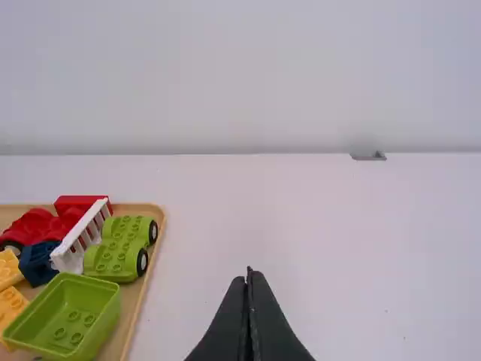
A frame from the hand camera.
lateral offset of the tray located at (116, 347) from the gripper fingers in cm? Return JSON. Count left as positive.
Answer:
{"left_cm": 11.6}
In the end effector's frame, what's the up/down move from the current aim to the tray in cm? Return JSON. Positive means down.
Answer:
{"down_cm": 17.1}
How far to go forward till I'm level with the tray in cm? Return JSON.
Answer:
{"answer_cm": 9.7}
